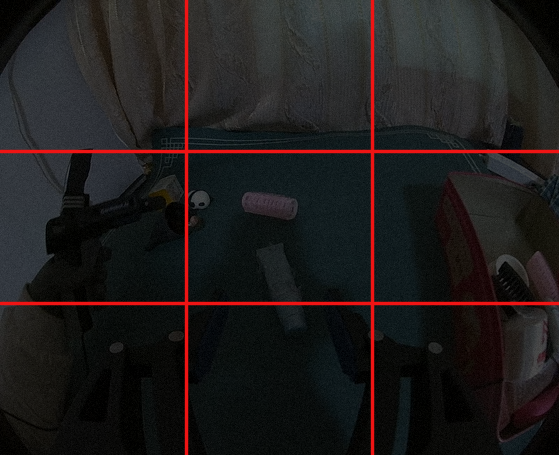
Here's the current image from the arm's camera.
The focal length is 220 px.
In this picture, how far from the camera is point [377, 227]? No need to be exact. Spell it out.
Eight inches
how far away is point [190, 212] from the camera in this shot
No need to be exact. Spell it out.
Eleven inches
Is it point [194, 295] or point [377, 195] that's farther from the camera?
Point [377, 195]
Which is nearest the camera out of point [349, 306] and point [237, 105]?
Point [349, 306]
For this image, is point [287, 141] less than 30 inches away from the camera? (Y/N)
Y
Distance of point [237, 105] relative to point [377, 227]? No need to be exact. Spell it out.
Sixteen inches
